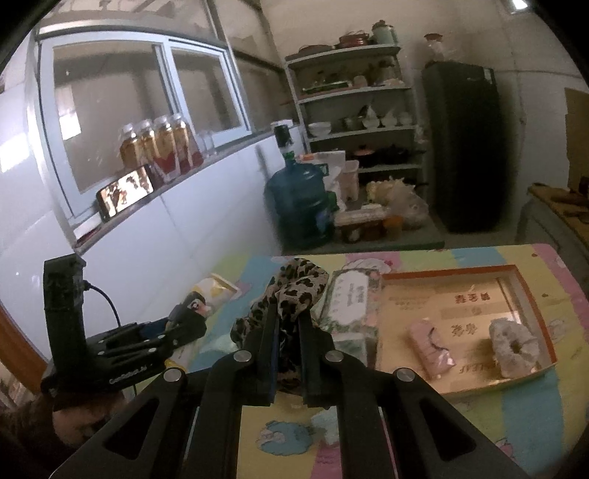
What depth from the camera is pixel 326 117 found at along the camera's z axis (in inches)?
75.75

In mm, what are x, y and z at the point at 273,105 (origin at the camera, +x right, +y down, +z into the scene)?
(-166, -1129, 1682)

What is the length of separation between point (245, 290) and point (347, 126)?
1752mm

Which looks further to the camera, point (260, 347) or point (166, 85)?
point (166, 85)

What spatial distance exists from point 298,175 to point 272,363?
0.972m

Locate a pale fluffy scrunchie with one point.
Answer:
(514, 346)

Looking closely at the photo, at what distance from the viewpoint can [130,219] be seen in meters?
0.394

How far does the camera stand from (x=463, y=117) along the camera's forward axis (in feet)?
3.857

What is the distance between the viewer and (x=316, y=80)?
175.1 centimetres

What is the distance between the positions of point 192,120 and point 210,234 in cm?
50.4

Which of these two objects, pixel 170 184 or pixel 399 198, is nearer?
pixel 170 184

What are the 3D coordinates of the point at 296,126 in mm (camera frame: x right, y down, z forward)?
(17, -916, 1690)

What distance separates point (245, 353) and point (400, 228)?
1030 mm

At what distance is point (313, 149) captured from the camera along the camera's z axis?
1.985m

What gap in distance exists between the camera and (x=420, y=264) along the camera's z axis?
0.420m

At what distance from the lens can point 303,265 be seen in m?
0.164

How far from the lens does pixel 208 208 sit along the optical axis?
0.654 meters

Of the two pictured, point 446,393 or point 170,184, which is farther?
point 170,184
